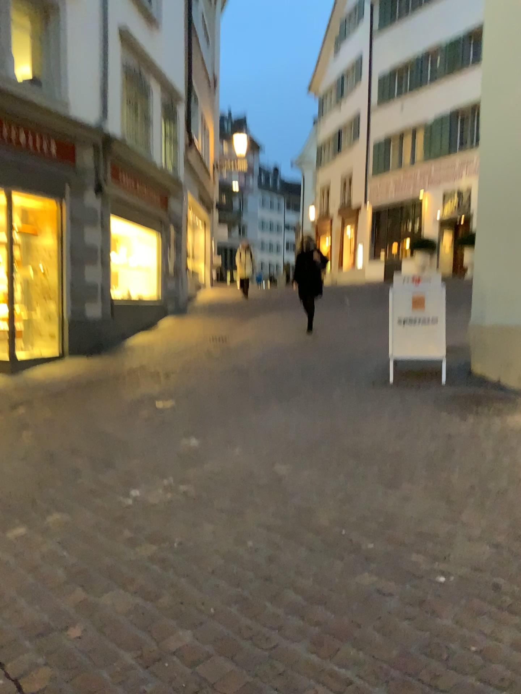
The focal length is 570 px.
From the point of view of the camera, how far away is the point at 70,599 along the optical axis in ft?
7.36

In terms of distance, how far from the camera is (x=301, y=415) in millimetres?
4375

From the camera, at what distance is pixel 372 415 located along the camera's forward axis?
14.1ft

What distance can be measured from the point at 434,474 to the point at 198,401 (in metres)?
2.18

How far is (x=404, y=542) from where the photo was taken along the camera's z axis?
8.21ft

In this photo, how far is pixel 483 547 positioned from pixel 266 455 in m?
1.59

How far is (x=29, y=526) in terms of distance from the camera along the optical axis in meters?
2.96

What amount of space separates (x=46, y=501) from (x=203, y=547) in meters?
1.18

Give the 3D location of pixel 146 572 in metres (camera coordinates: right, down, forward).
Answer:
(-0.48, 0.99, 2.43)

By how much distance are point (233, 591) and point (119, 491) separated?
52.4 inches

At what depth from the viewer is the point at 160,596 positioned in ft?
7.36

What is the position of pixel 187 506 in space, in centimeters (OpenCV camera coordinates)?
(-38, 89, 304)

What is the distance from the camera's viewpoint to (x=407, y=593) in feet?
6.94

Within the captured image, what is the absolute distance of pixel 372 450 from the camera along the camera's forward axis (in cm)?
373

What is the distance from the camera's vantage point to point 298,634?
1.93 m

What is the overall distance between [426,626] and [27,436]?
3.48 m

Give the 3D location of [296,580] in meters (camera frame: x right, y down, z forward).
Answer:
(0.14, 0.95, 2.27)
